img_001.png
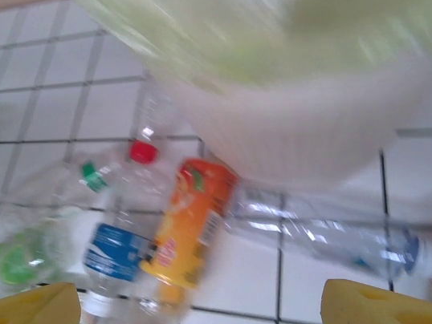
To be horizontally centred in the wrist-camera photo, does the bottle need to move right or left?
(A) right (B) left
B
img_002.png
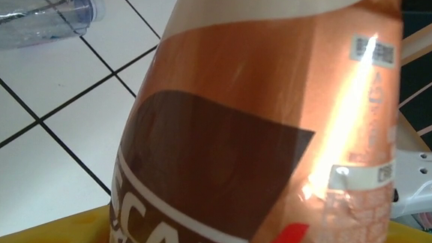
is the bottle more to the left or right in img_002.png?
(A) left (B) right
A
